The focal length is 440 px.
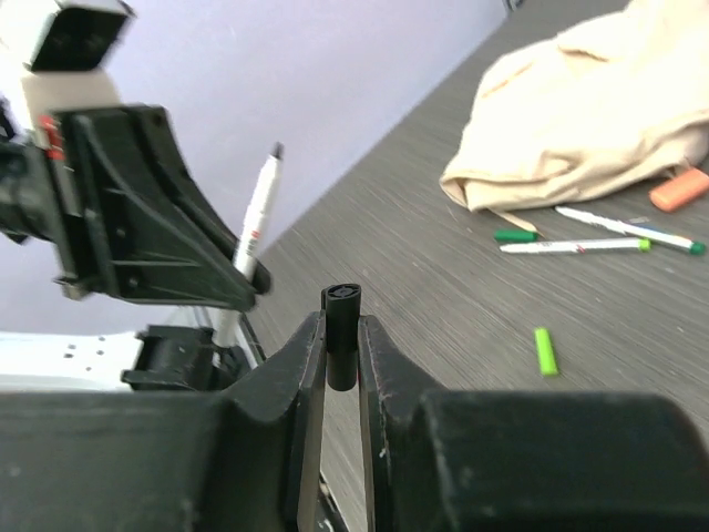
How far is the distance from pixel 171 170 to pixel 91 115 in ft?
0.148

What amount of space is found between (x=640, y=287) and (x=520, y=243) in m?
0.119

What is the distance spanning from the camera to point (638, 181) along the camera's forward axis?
0.409 metres

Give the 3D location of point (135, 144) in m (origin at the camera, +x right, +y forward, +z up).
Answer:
(-0.110, 0.222, 0.065)

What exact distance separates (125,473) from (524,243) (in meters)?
0.457

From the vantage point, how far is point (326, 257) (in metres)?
0.618

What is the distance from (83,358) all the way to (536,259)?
454mm

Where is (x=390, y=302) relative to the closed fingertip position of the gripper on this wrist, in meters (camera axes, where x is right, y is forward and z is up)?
(0.050, 0.350, -0.018)

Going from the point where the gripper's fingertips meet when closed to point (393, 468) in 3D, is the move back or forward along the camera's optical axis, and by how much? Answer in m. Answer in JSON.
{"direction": "back", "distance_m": 0.094}

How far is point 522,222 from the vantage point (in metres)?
0.454

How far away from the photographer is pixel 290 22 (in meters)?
0.645

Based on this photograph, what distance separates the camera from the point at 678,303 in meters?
0.331

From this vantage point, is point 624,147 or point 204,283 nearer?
point 204,283

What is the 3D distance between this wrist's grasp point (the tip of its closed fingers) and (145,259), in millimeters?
142

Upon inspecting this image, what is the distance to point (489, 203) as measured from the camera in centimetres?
45.7

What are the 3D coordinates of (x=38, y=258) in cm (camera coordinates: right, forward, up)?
(-46.9, 65.0, 1.8)

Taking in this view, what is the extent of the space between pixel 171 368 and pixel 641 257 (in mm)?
439

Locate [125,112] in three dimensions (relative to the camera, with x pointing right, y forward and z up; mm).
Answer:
(-118, 228, 84)

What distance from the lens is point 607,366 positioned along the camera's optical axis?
13.12 inches

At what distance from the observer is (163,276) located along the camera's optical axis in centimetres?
24.0

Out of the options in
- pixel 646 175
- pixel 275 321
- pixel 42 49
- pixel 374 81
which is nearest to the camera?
pixel 42 49

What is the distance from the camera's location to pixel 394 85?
2.505ft

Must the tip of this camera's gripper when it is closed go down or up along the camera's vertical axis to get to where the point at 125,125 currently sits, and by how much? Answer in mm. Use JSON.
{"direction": "up", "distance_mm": 91}

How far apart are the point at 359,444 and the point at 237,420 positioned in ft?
1.322

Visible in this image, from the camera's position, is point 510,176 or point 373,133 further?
point 373,133

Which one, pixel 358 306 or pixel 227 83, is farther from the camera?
pixel 227 83

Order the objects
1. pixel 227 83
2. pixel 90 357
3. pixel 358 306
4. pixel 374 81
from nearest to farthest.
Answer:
pixel 358 306, pixel 90 357, pixel 227 83, pixel 374 81
